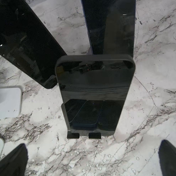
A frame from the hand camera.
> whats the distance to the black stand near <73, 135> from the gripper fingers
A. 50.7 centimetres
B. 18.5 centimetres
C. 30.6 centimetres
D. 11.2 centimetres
D.
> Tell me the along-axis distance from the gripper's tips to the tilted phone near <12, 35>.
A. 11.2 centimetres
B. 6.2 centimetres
A.
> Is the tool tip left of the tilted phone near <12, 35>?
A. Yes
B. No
B.
